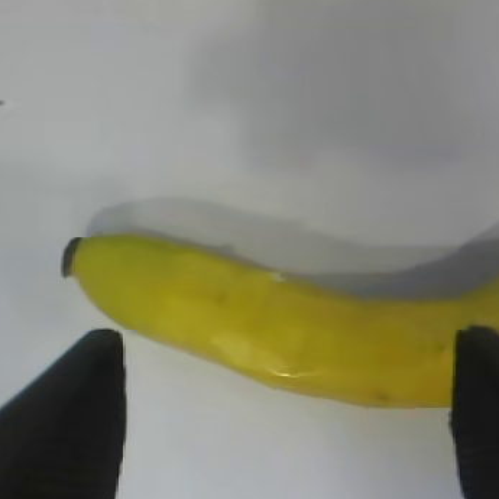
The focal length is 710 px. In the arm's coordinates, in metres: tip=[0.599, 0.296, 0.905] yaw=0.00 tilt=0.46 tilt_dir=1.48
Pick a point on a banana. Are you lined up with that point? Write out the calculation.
Banana: pixel (363, 330)
Where the gripper would land: (270, 322)
Offset right in the image: about 0.029 m
Offset up in the image: about -0.002 m
Image right, in the arm's axes = (cos(yaw), sin(yaw)) = (cos(0.00), sin(0.00)) = (1.000, 0.000)
Image up, in the arm's axes = (-sin(yaw), cos(yaw)) = (0.000, 1.000)
Move = offset right * image right + offset up * image up = 0.029 * (1.000, 0.000) + (-0.002) * (0.000, 1.000) = (0.029, -0.002) m
Goal = tip + move = (0.599, 0.296) + (0.029, -0.002) = (0.628, 0.294) m
Length of the move = sqrt(0.029^2 + (-0.002)^2) = 0.029 m
Lined up (within 0.02 m)? 0.029 >= 0.02, so no
